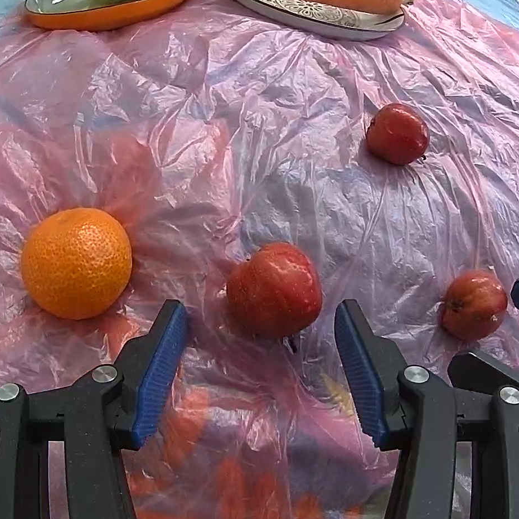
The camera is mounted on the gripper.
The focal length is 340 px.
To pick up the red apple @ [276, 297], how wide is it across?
3.4 cm

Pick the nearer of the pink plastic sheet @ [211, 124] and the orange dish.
the pink plastic sheet

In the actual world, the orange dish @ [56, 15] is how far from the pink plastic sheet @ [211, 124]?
18.2 cm

